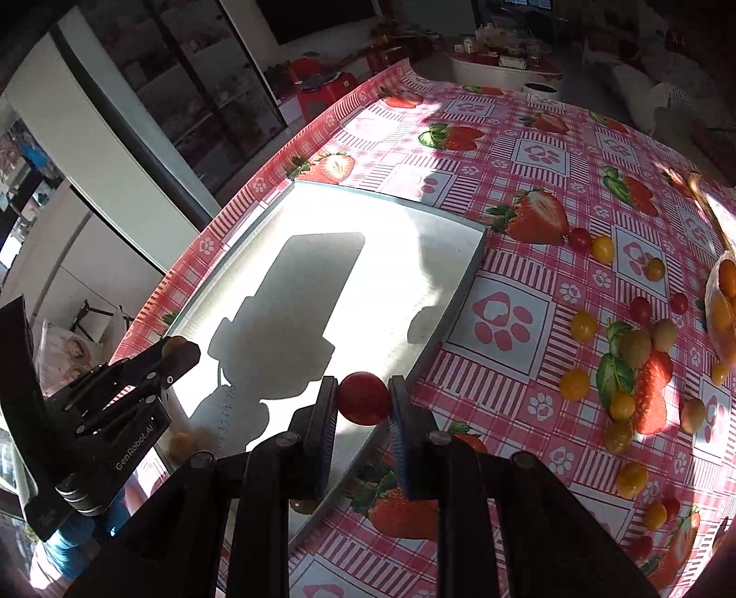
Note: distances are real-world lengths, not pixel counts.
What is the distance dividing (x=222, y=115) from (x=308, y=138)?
164.3 cm

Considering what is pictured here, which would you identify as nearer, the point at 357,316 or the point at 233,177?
the point at 357,316

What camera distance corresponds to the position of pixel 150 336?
0.788ft

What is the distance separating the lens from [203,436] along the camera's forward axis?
200 millimetres

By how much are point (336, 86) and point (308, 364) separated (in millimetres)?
2027

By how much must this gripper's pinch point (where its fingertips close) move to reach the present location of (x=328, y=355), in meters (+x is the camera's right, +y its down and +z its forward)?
(-0.025, -0.006, 0.077)

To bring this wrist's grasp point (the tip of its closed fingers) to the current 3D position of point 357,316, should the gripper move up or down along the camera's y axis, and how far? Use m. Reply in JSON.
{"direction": "up", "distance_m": 0.035}

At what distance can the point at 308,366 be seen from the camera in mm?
206

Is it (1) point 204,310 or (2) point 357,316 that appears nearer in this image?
(2) point 357,316

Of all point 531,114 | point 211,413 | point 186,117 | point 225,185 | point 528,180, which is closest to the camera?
point 211,413

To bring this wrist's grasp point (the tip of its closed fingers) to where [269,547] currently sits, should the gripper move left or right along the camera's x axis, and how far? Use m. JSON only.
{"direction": "left", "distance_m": 0.018}

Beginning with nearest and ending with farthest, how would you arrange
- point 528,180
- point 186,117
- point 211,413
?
point 211,413 → point 528,180 → point 186,117

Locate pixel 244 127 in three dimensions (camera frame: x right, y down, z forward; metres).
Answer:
(-0.782, -1.255, 1.477)

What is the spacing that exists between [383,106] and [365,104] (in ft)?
0.118

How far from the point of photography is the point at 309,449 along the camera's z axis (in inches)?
2.80

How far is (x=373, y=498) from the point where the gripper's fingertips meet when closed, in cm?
8.5

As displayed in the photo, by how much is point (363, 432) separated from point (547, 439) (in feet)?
0.401

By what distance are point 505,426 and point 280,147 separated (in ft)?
6.850

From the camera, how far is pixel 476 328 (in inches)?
7.39

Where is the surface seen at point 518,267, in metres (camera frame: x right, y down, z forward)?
(0.126, -0.038, 0.199)

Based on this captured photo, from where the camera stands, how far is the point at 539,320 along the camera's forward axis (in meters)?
0.176

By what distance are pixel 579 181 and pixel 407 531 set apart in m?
0.372

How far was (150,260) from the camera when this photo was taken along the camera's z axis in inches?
42.23

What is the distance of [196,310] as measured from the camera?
0.801 feet

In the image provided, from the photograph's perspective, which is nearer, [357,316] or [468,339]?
[468,339]

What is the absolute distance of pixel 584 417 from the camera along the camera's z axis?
13.5cm

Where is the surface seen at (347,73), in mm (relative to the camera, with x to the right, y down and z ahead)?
(-93, -1715, 1475)
